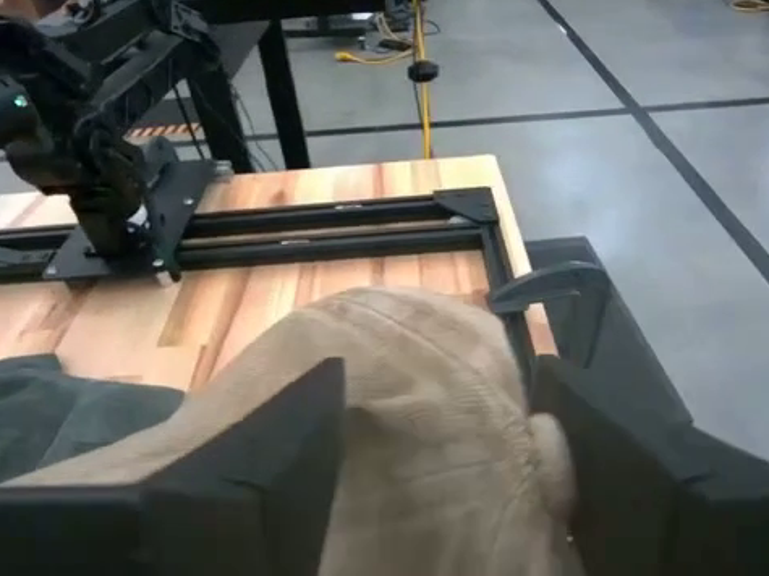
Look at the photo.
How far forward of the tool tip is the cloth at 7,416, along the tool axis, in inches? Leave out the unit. 7.2
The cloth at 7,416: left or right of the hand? left
